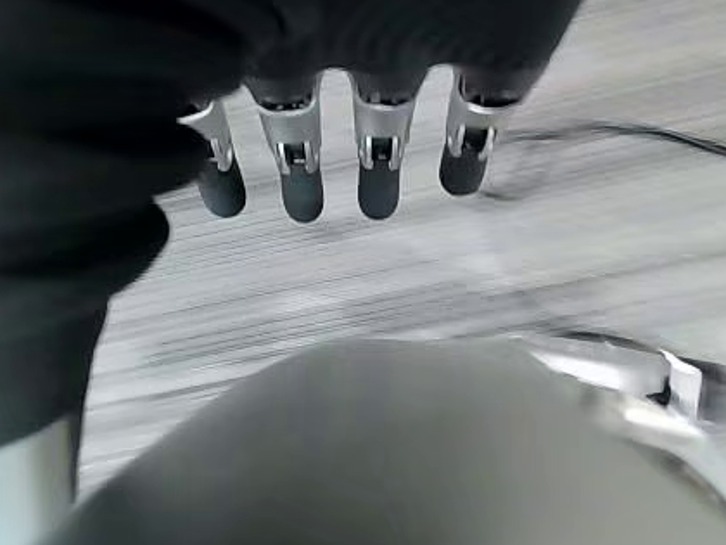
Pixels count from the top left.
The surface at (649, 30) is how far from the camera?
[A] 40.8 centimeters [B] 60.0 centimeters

B

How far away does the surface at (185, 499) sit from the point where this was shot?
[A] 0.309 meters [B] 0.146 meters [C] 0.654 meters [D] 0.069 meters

B

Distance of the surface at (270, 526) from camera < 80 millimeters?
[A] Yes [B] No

B

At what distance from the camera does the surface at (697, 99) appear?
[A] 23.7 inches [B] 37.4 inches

A

